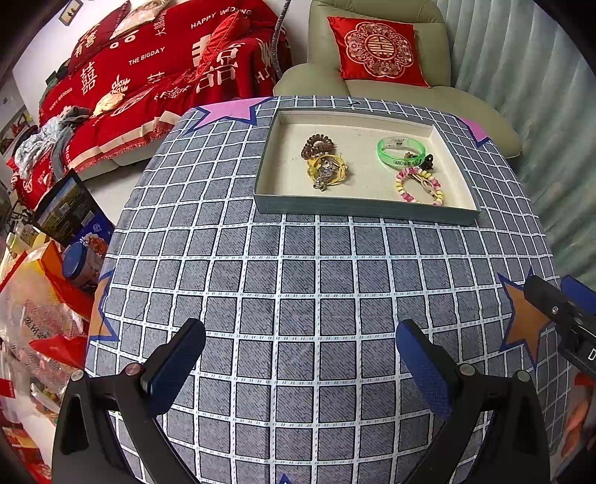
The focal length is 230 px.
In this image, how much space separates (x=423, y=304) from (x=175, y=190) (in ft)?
1.200

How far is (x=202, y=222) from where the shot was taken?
27.4 cm

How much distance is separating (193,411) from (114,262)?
0.229m

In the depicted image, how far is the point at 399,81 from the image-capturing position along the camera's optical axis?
71.1 centimetres

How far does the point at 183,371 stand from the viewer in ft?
0.254

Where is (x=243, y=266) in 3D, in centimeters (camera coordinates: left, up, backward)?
(6.2, -1.3, -24.4)

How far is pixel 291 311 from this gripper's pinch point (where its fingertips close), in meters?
0.092

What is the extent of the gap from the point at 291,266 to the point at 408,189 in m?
0.194

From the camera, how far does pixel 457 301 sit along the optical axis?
214 millimetres

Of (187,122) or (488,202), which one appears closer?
(488,202)

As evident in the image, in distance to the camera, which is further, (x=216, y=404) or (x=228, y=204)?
(x=228, y=204)

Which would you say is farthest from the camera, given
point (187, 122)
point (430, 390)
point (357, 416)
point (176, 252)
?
point (187, 122)

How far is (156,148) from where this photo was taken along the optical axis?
0.921 meters

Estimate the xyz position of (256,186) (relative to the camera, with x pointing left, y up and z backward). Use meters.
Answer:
(0.051, 0.078, -0.252)

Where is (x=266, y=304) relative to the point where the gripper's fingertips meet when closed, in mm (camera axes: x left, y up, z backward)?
(33, -15, -93)

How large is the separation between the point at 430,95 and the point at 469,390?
1.062 metres

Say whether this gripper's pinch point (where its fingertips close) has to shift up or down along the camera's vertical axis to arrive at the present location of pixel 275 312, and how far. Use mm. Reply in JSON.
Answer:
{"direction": "down", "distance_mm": 22}

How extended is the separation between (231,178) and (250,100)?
275 millimetres

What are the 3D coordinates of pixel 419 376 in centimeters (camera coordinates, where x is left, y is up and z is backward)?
(-4.9, -5.0, -7.5)

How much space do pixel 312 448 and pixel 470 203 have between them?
1.147 feet

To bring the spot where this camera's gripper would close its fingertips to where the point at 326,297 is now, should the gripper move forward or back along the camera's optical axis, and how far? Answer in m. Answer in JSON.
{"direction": "forward", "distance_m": 0.094}

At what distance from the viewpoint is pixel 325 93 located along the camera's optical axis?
57.6 centimetres

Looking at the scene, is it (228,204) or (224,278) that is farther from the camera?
(228,204)

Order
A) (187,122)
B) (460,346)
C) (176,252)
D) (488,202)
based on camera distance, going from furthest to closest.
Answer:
1. (187,122)
2. (488,202)
3. (176,252)
4. (460,346)

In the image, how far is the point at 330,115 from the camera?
0.344 m

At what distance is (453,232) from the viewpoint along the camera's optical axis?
25.5cm

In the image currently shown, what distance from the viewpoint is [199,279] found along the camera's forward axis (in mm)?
238
